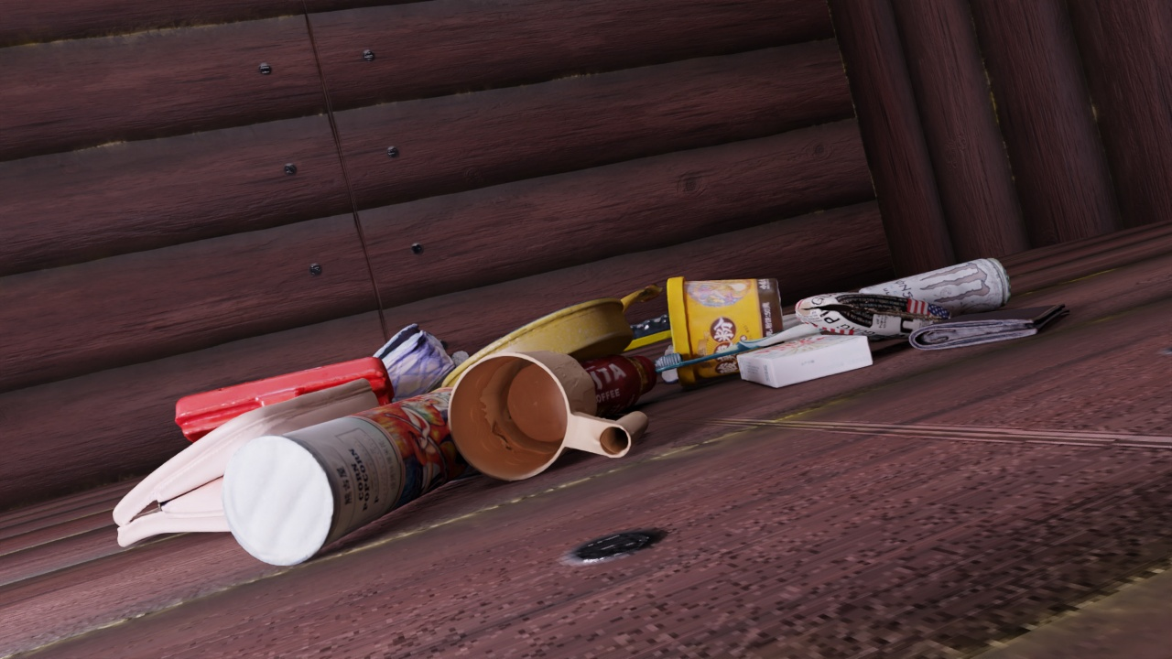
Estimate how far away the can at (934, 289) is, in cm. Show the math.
Edges: (859, 292), (1005, 271)
Actual size ≈ 15.8 cm
Apparent size = sqrt((1005 - 859)^2 + (292 - 271)^2) = 148 px
Focal length ≈ 840 px
Depth = focal length * actual size / apparent size = 840 * 15.8 / 148 = 89.7 cm
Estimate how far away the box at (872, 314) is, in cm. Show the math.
Edges: (795, 304), (950, 316)
Actual size ≈ 14.2 cm
Apparent size = sqrt((950 - 795)^2 + (316 - 304)^2) = 155 px
Depth = focal length * actual size / apparent size = 840 * 14.2 / 155 = 77.0 cm
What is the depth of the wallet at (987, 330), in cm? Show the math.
Edges: (908, 336), (1064, 314)
Actual size ≈ 13.1 cm
Apparent size = sqrt((1064 - 908)^2 + (336 - 314)^2) = 158 px
Depth = focal length * actual size / apparent size = 840 * 13.1 / 158 = 69.6 cm
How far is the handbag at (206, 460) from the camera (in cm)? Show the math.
Edges: (127, 546), (361, 379)
Actual size ≈ 24.9 cm
Apparent size = sqrt((361 - 127)^2 + (546 - 379)^2) = 287 px
Depth = focal length * actual size / apparent size = 840 * 24.9 / 287 = 72.9 cm
